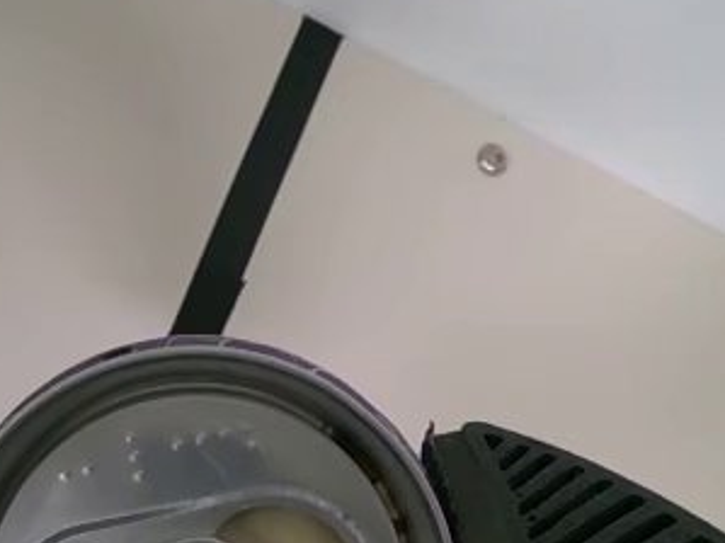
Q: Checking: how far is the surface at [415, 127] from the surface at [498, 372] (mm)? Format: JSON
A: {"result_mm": 108}
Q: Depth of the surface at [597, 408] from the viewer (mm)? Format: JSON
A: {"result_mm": 411}
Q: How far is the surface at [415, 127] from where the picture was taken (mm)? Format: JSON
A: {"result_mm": 413}
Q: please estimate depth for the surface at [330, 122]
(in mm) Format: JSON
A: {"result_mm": 402}
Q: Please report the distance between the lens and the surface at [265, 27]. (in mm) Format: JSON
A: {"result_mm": 403}
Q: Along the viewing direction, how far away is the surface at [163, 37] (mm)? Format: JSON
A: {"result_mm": 389}
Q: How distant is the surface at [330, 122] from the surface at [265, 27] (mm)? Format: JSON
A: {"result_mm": 47}
